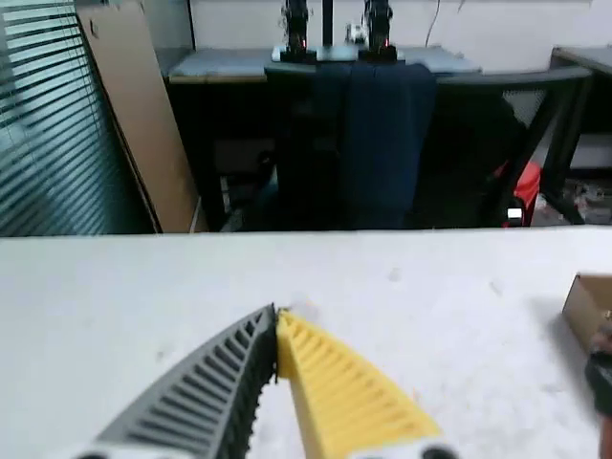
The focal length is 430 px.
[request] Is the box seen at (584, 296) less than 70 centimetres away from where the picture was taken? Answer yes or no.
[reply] yes
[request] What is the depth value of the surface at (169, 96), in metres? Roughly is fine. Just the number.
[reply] 1.04
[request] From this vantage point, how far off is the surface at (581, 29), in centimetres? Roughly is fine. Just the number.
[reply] 147
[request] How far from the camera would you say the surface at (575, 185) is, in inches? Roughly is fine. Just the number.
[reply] 69
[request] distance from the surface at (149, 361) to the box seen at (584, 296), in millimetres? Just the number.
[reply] 353
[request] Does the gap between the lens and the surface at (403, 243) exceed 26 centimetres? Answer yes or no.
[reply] yes
